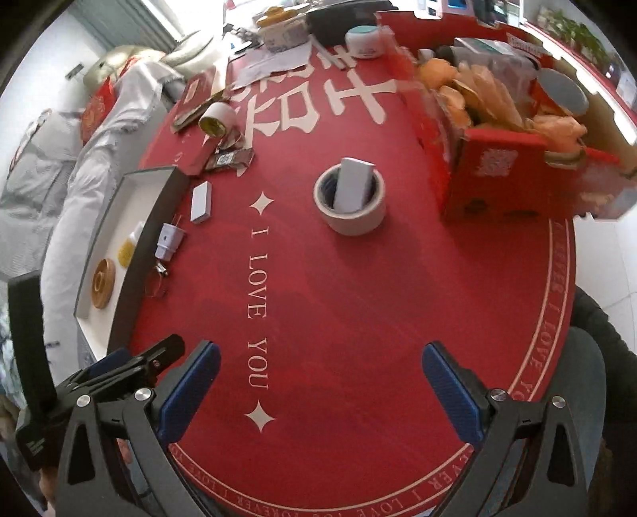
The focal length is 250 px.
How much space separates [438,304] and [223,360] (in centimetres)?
17.8

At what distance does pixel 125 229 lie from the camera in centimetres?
30.4

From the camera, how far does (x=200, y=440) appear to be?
6.87 inches

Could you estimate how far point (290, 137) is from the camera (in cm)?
24.6

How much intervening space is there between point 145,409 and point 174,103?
5.877 feet

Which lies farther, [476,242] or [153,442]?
[476,242]

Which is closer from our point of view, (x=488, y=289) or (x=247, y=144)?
(x=488, y=289)

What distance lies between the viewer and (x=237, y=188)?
0.799ft

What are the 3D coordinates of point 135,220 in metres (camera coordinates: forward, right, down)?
(0.298, -0.291, -0.081)

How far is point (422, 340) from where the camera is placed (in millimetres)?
153

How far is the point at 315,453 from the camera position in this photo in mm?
148

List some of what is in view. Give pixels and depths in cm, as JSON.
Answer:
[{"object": "wide tape roll", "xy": [354, 223], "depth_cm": 17.2}]

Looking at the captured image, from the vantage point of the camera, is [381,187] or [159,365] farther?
[381,187]

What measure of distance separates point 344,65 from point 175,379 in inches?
16.47

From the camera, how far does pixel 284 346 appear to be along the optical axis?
0.179 metres

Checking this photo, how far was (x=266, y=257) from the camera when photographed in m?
0.207

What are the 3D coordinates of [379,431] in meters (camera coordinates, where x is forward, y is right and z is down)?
(0.142, 0.041, 0.112)

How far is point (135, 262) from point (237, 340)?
6.46 inches
